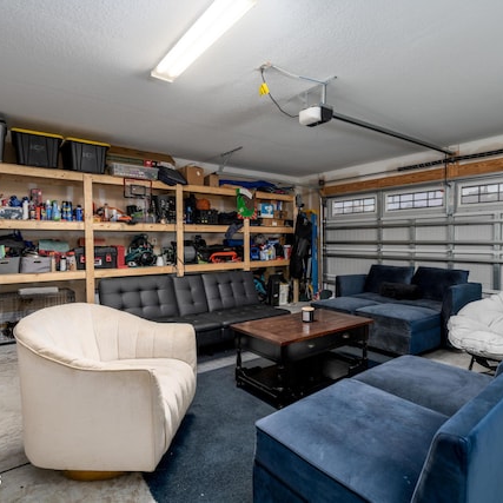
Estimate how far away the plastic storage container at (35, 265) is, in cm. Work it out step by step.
Edge pixels: (20, 264), (51, 264)
Real size ≈ 36.9 cm
Apparent size = 51 − 20 = 31 px
Focal length ≈ 340 px
Depth = focal length × real size / apparent size = 340 × 36.9 / 31 = 404.7 cm
